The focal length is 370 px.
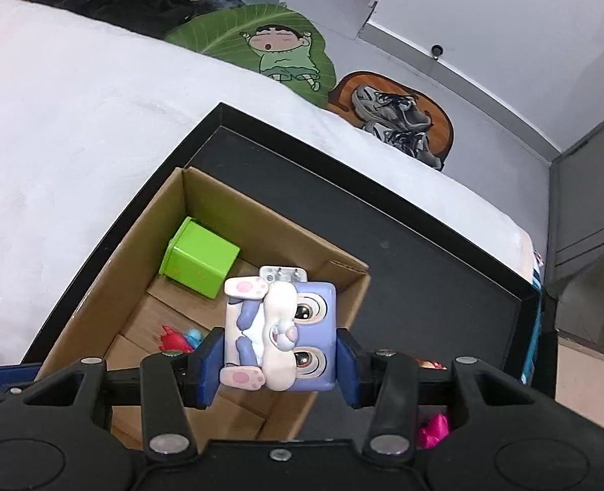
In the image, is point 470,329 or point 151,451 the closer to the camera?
point 151,451

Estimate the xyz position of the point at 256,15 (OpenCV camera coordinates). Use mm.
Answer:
(-147, -798, 1119)

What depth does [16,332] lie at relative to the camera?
10.30 inches

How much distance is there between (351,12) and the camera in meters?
1.268

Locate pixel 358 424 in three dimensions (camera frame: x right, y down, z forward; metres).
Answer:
(0.052, 0.161, 0.307)

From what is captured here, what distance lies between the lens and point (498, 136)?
1229mm

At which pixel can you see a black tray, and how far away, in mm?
(421,277), 374 mm

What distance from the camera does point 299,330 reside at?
0.423 feet

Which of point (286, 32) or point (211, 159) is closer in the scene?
point (211, 159)

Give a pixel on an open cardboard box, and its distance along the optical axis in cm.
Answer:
(150,237), 25.3 cm

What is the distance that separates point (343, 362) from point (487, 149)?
1305mm

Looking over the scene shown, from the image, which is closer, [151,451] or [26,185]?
[151,451]

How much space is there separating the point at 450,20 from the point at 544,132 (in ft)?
1.866

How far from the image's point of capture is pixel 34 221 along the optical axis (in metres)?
0.301

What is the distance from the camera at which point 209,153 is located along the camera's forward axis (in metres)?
0.378

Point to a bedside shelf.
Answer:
[597, 383]

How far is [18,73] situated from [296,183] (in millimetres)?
405

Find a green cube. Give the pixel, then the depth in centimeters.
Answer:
[200,259], 27.2 centimeters

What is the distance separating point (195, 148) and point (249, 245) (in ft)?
0.458

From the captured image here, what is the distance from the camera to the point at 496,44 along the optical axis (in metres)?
1.012

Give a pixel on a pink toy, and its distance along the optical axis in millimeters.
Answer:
[434,428], 295 millimeters

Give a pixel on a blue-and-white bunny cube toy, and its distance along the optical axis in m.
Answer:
(280, 335), 0.126 m

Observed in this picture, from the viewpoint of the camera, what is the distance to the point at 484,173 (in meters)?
1.142
